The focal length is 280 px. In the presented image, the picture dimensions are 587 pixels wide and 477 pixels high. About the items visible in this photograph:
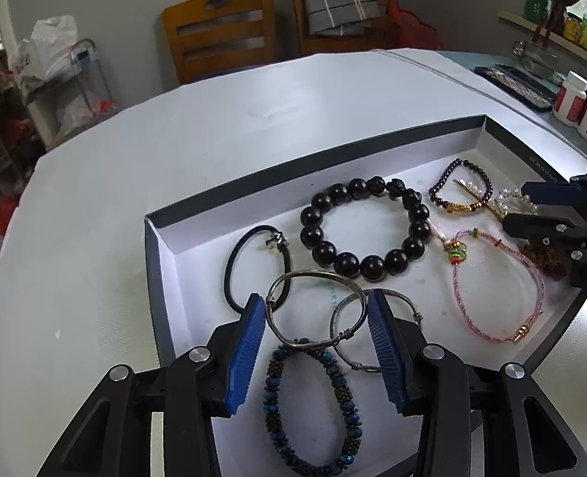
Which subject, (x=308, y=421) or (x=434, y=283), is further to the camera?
(x=434, y=283)

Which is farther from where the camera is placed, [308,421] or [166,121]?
[166,121]

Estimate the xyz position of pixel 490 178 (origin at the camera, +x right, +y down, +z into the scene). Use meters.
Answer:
(0.173, -0.053, 0.203)

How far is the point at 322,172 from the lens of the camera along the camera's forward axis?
0.18m

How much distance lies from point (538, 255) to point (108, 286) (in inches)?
12.38

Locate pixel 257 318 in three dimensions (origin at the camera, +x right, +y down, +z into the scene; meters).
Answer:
(-0.014, 0.030, 0.103)

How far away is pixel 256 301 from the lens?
0.355 feet

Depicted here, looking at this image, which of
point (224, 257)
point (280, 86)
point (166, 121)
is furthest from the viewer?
point (280, 86)

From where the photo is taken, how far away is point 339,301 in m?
0.15

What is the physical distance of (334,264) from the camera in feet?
0.52

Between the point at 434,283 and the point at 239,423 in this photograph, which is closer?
the point at 239,423

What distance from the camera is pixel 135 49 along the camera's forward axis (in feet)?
2.54

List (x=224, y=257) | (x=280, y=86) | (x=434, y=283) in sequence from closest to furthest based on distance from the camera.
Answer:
(x=434, y=283) < (x=224, y=257) < (x=280, y=86)

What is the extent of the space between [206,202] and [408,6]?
4.077 feet

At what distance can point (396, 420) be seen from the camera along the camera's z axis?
4.34 inches

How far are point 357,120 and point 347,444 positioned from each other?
0.917 ft

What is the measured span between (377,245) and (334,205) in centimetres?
4.4

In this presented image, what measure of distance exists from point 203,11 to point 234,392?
1.14 metres

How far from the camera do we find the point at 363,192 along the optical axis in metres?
0.19

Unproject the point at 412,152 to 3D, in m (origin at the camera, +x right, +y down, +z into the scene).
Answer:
(0.094, -0.069, 0.203)

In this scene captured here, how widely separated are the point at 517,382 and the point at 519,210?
176 mm

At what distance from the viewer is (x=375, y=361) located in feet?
0.43

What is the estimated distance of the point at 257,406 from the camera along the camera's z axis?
12.2 cm
